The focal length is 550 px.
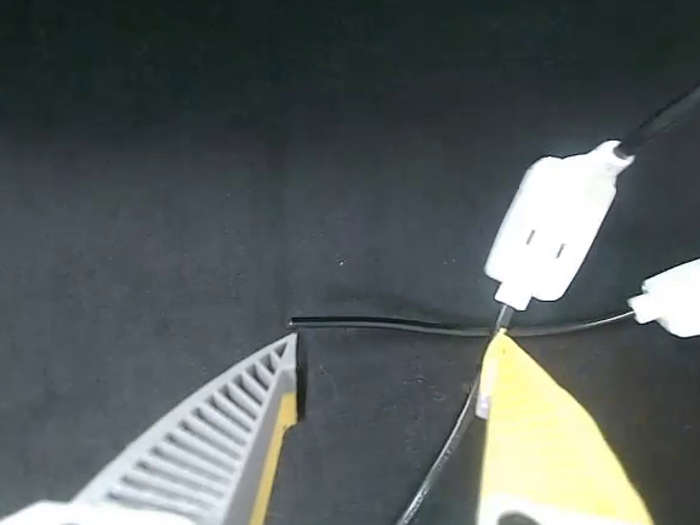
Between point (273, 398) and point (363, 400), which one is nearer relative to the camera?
point (273, 398)

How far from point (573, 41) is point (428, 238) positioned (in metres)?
0.09

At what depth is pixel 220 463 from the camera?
0.09 metres

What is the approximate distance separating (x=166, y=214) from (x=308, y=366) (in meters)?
0.09

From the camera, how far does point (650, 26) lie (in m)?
0.21

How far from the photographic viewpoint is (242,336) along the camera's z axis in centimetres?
22.5

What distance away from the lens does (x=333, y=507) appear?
223mm

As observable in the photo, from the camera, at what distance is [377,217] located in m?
0.22

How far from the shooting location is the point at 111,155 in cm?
22.8

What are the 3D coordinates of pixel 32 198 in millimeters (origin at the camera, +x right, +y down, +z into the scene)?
(-135, -27, 231)

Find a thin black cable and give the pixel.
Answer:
[442, 462]

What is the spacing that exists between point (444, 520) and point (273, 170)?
0.15 m

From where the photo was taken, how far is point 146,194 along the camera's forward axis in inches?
8.95

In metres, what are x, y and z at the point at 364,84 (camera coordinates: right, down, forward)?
(0.006, -0.071, 0.220)

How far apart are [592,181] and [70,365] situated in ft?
0.70

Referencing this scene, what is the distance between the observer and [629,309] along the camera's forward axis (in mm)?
214

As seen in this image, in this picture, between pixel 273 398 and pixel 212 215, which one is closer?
pixel 273 398
